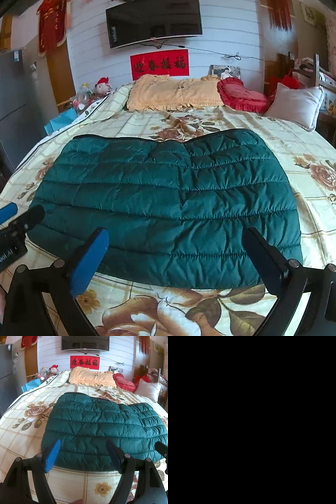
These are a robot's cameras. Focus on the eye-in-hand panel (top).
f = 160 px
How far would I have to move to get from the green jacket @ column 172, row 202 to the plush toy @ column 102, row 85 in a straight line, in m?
1.408
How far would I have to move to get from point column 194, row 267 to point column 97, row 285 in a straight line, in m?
0.154
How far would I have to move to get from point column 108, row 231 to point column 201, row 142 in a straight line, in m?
0.223
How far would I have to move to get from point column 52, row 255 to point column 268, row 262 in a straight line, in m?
0.331
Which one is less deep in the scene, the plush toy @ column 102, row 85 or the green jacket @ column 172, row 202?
green jacket
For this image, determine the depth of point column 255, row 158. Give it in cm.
22.5
